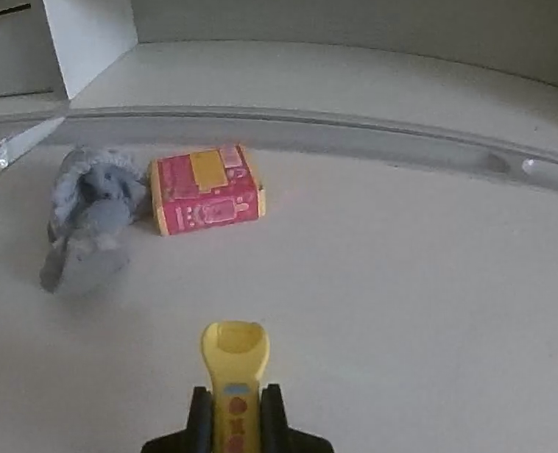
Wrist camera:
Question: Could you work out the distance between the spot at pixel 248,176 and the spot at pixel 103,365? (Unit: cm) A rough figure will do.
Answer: Around 10 centimeters.

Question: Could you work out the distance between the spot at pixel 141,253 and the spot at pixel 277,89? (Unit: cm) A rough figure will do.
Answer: Around 17 centimeters.

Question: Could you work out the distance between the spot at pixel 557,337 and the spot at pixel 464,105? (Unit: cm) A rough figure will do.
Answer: Around 21 centimeters.

